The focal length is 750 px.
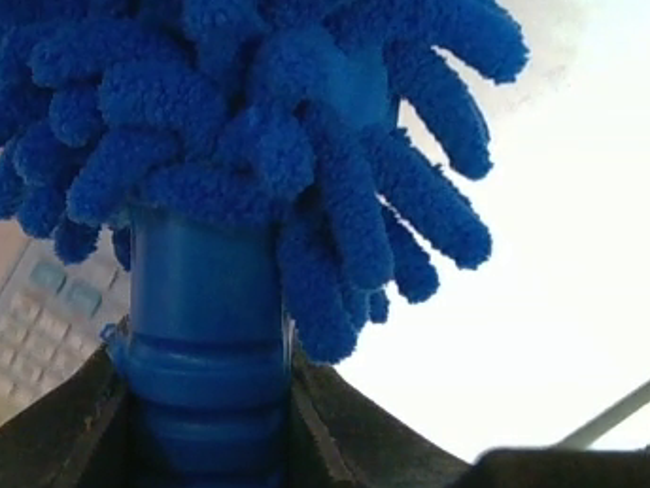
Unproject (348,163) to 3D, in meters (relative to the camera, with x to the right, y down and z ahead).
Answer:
(0.003, -0.011, 0.102)

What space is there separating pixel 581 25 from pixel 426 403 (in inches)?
4.86

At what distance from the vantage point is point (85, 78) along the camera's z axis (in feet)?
0.323

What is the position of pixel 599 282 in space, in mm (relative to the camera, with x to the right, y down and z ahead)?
(82, 12, 239)

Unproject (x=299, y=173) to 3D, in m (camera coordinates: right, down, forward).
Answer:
(-0.004, -0.009, 0.097)

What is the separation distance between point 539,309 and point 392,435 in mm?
160

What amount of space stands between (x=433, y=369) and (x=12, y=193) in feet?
0.530

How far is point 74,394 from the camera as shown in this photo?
0.098 m

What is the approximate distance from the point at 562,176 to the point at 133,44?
0.168m

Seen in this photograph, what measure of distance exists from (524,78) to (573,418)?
0.106 m

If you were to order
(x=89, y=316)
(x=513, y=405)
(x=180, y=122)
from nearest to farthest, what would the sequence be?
(x=180, y=122) → (x=89, y=316) → (x=513, y=405)

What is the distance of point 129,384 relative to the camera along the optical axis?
0.350 feet

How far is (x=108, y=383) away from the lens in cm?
10.4

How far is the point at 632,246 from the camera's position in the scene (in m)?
0.238

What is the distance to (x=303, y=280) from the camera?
105 mm

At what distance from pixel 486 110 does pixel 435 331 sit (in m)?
0.070

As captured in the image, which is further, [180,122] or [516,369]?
[516,369]

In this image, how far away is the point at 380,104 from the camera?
11.2 cm

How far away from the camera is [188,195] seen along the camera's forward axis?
99 mm

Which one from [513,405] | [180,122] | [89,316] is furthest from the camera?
[513,405]

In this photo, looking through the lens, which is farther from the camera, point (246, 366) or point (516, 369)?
point (516, 369)

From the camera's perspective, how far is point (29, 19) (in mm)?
103

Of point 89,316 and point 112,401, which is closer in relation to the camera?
point 112,401
